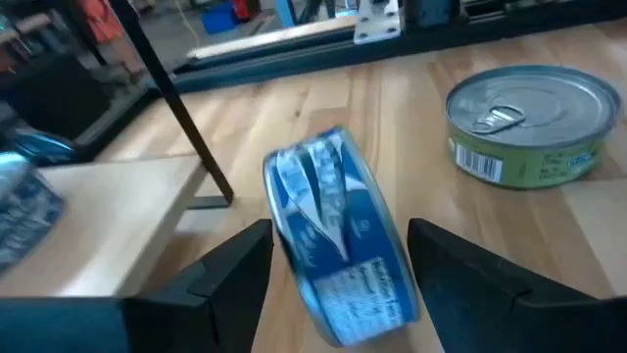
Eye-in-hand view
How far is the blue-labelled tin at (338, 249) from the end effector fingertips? 1.5 centimetres
